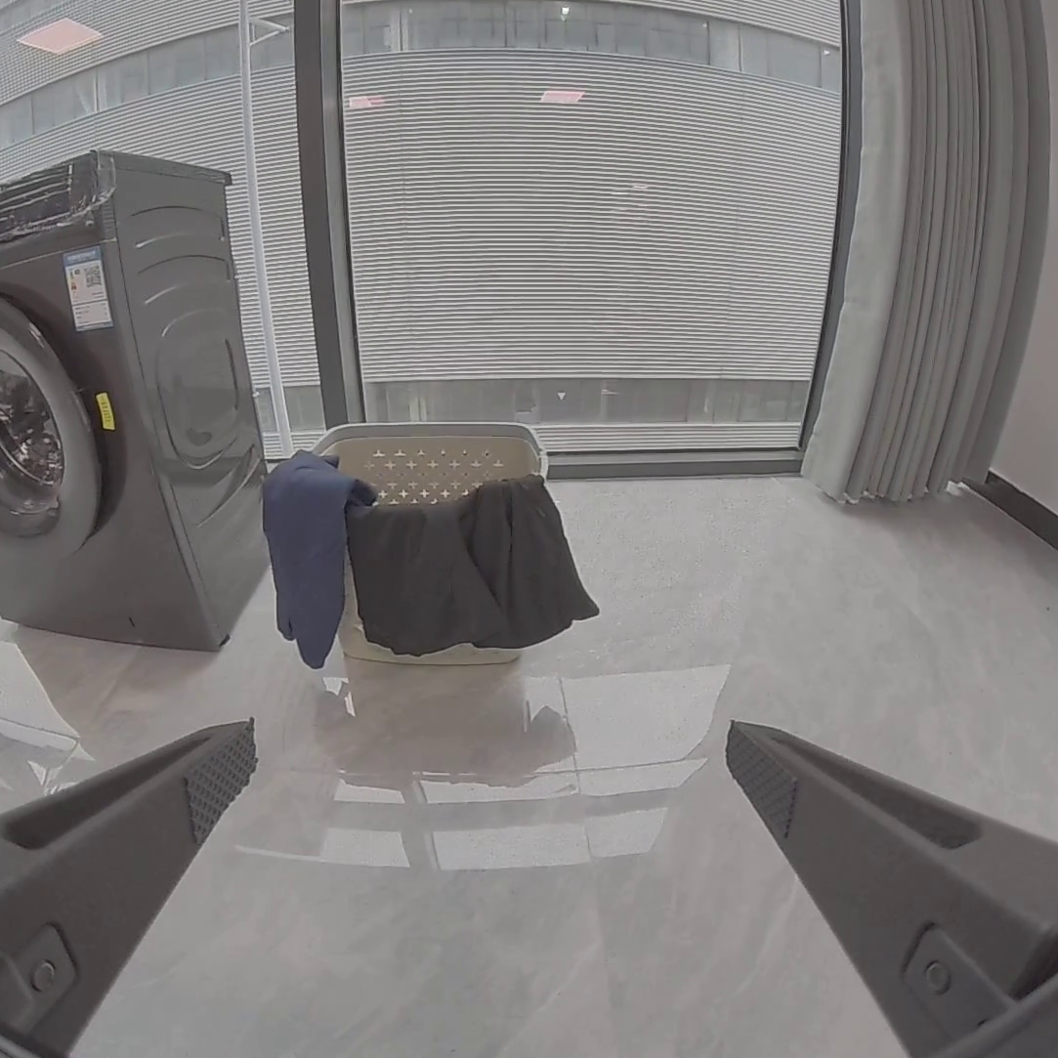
**Question:** Pretend the robot grabs the grey washing machine at pixel column 63, row 315 and brings it to the black garment at pixel column 480, row 570. Does the gripper carry it left or right in the frame?
**Answer:** Right

**Question:** Vertically in the frame, which direction is the grey washing machine at pixel column 63, row 315 from the black garment at pixel column 480, row 570: down or up?
**Answer:** Up

**Question:** The grey washing machine at pixel column 63, row 315 is the goal; which way does the beige laundry basket at pixel column 408, row 460 move relative to the camera: farther or closer?
**Answer:** Closer

